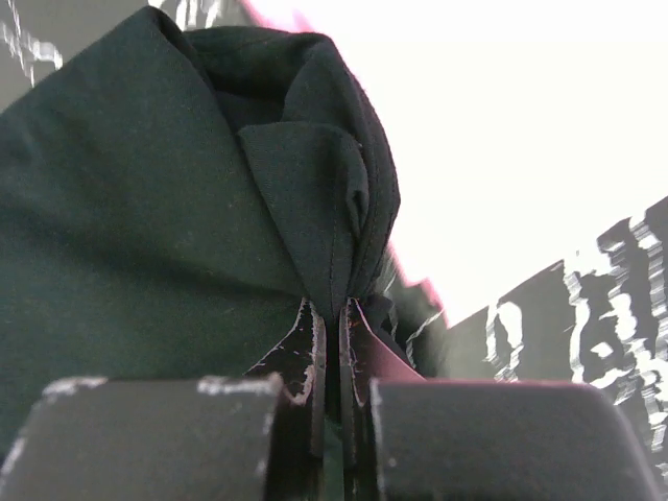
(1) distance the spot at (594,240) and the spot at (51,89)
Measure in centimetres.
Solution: Around 28.2 cm
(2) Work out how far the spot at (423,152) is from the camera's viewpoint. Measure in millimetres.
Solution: Around 200 mm
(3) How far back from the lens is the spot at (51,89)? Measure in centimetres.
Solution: Around 17.1 cm
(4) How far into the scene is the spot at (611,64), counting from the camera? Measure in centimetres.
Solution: Around 20.5 cm
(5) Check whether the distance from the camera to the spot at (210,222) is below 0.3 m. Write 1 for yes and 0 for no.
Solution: 1
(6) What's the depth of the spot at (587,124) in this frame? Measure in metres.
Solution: Around 0.210 m
